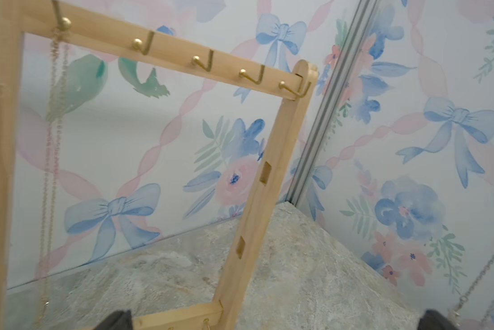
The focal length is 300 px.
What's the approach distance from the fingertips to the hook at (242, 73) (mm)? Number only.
179
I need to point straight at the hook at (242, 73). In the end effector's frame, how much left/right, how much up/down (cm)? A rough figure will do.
left by 3; up by 3
